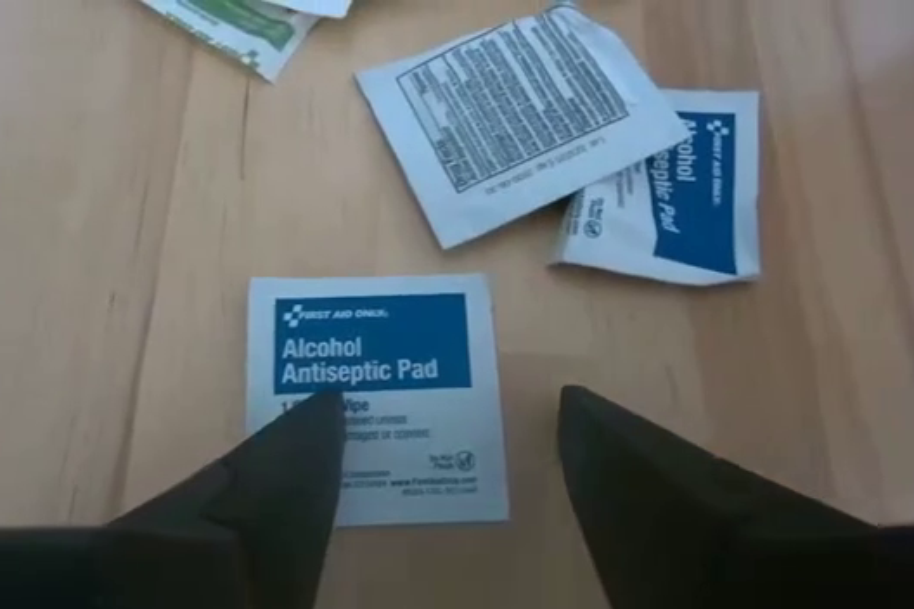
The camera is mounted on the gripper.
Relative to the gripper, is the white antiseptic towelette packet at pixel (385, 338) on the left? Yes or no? Yes.
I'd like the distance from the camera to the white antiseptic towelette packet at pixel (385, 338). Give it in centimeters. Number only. 10.3
